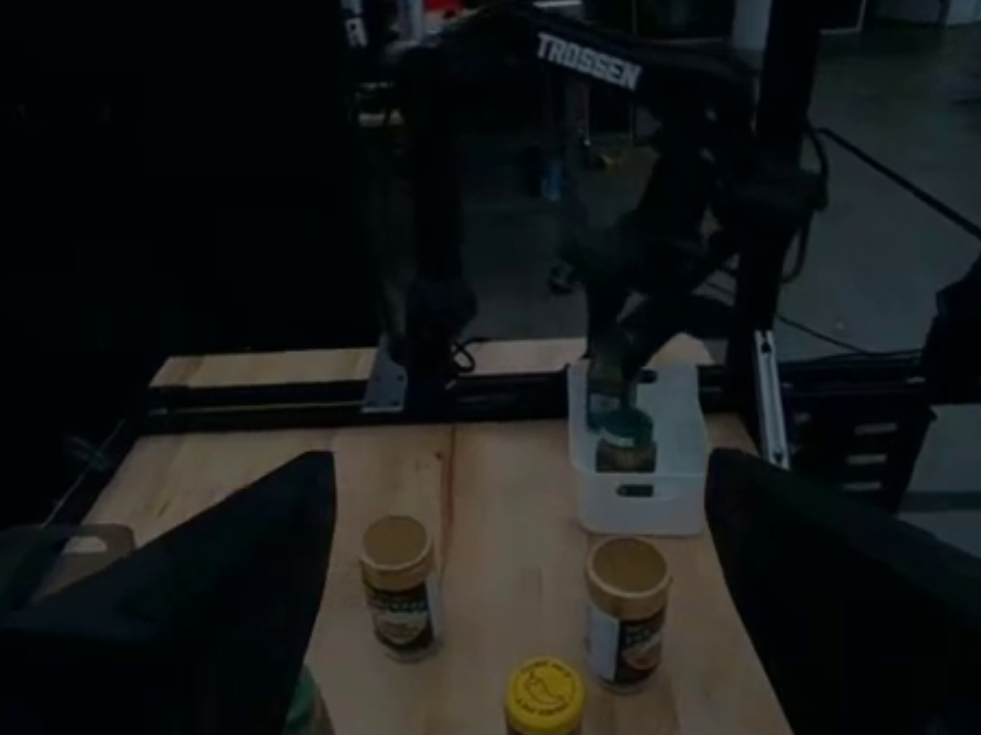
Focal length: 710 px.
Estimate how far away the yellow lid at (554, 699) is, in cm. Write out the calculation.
Physical size ~ 4.5 cm
Edge pixels: (506, 699), (583, 699)
Size in the image = 583 - 506 = 77 px
Depth = focal length * physical size / size in the image = 710 * 4.5 / 77 = 41.5 cm
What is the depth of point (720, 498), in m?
0.103
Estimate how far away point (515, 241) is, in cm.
314.3
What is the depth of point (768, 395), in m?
0.742
